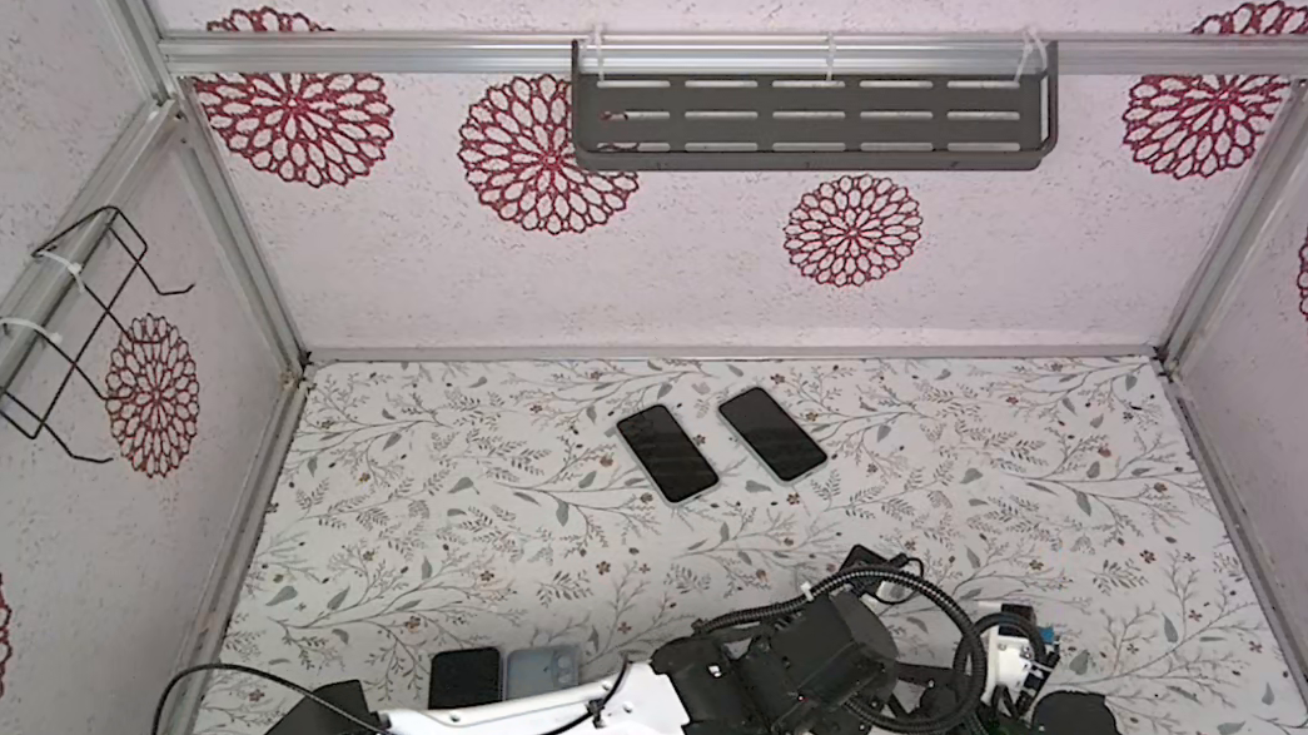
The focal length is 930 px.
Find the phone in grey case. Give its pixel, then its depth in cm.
(676, 465), 111.9 cm
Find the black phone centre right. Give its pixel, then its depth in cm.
(771, 431), 114.6 cm
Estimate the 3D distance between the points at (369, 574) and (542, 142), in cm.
51.6
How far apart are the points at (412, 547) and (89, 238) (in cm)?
43.2
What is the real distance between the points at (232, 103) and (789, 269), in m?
0.661
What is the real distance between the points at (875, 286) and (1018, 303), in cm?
19.3
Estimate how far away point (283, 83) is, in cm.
97.8
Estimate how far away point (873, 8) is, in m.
0.928
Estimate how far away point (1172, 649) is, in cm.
97.2
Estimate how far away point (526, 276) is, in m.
1.183
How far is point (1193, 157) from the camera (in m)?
1.065
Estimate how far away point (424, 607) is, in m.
1.005
